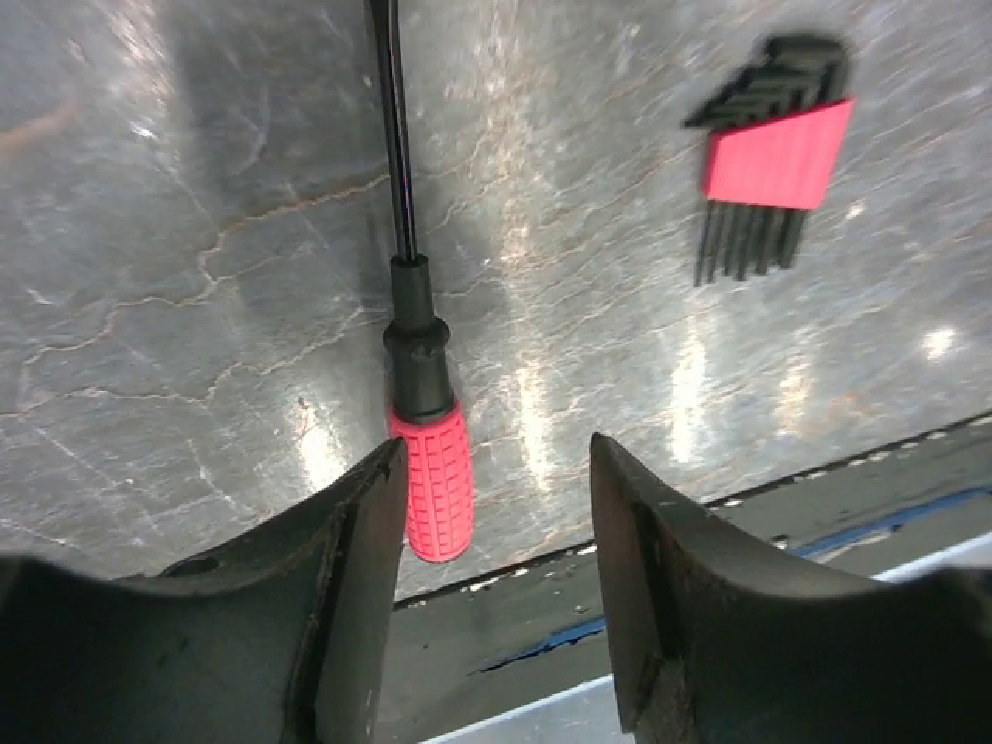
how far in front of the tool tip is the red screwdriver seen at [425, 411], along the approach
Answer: 0.01 metres
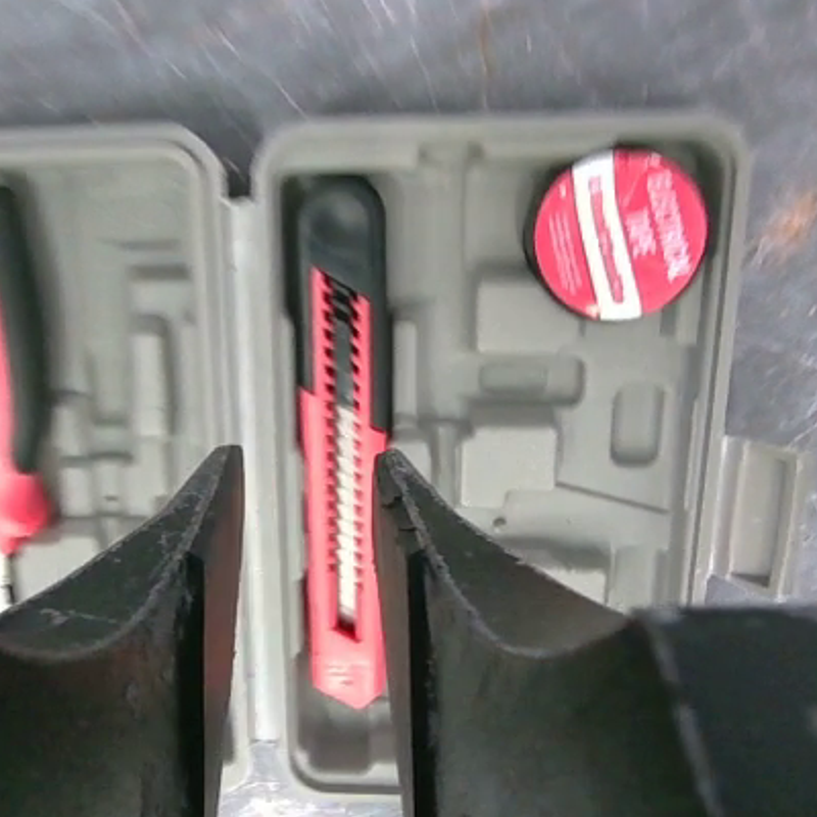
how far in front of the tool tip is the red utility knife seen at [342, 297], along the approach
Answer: 0.07 metres
